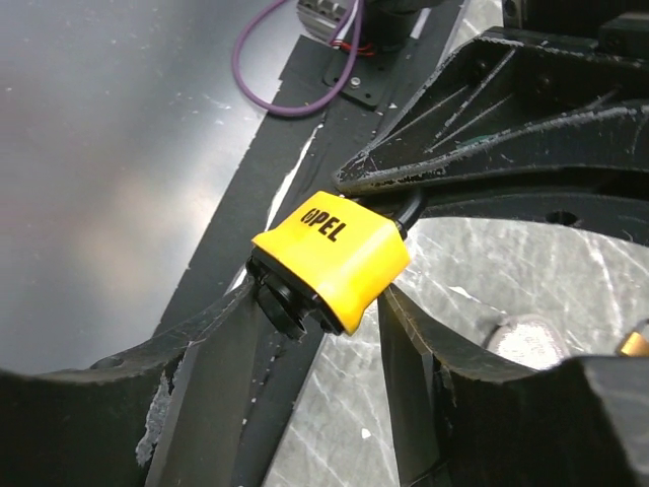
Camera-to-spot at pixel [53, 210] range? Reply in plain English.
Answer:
Depth: 383 mm.
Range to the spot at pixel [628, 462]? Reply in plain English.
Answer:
29 mm from the camera.
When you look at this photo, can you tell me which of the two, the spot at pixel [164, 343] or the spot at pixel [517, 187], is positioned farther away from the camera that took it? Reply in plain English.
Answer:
the spot at pixel [517, 187]
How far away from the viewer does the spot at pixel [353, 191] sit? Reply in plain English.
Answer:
Roughly 154 mm from the viewpoint.
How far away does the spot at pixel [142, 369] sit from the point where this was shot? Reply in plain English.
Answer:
It's about 68 mm away.
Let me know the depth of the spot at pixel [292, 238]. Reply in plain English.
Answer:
Roughly 136 mm from the viewpoint.
